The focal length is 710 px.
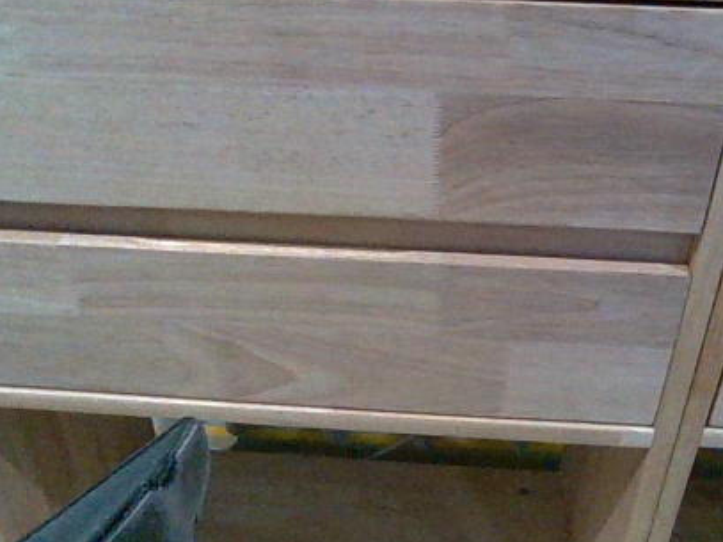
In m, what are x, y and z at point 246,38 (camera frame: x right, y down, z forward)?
(-0.062, -0.127, 0.399)

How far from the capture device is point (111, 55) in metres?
0.417

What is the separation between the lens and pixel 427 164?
418mm

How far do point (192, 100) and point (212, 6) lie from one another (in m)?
0.055

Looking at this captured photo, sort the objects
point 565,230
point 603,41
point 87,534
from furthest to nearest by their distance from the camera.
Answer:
point 565,230, point 603,41, point 87,534

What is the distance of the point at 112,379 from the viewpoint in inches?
21.43

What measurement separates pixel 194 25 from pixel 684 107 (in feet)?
0.895

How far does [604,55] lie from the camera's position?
37.3 cm

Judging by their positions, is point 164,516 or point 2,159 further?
point 2,159

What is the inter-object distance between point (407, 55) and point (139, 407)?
33.7cm

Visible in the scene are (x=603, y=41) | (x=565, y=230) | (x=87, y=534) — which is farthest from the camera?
(x=565, y=230)

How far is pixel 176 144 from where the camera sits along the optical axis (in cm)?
43.7

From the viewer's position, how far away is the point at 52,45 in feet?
1.378

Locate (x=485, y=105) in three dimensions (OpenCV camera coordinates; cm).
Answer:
(7.0, -9.2, 39.5)

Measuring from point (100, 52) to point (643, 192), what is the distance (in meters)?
0.322

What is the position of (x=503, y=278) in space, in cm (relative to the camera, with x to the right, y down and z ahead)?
(9.1, 0.5, 44.8)

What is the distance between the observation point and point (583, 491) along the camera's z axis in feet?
2.444

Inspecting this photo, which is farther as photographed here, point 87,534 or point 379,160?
point 379,160

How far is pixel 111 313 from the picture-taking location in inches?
20.16

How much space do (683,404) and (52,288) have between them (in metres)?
0.448

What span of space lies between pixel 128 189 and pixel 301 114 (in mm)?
125

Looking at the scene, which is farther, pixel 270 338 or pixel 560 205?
pixel 270 338

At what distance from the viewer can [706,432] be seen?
49.2 centimetres
